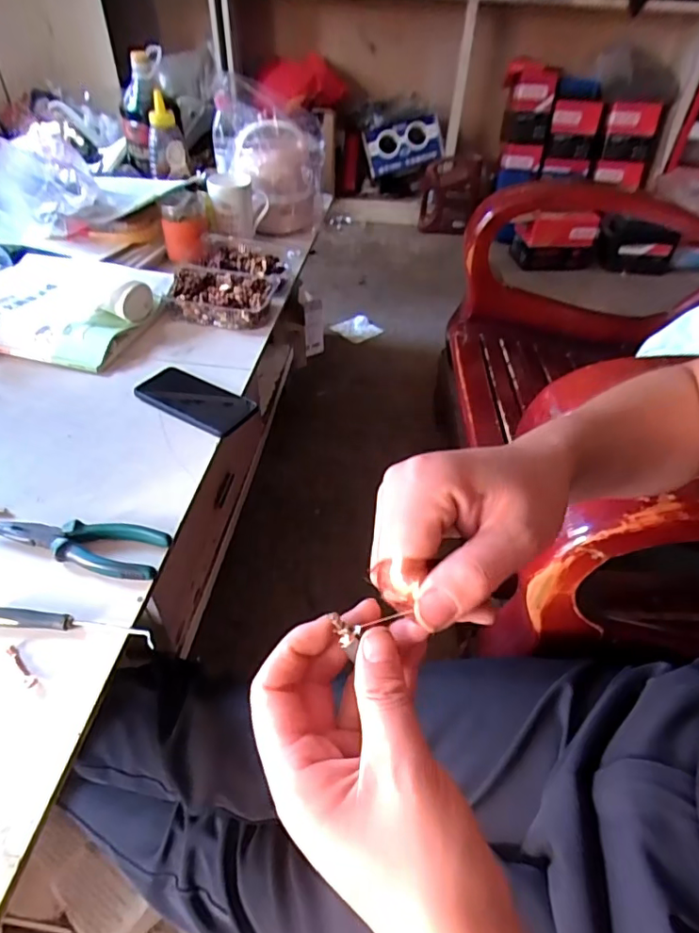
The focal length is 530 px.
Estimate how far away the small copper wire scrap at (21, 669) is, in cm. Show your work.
Edge pixels: (8, 647), (34, 688)
Real span parallel to the image plane ≈ 4.0 cm
Span in pixels = √((34 − 8)² + (688 − 647)²) = 49 px
Depth = focal length × real span ÷ span in pixels = 530 × 4.0 ÷ 49 = 43.3 cm
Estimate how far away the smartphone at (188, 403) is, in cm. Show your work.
Edge pixels: (144, 380), (244, 423)
Real span parallel to the image plane ≈ 14.3 cm
Span in pixels = √((244 − 144)² + (423 − 380)²) = 109 px
Depth = focal length × real span ÷ span in pixels = 530 × 14.3 ÷ 109 = 69.5 cm
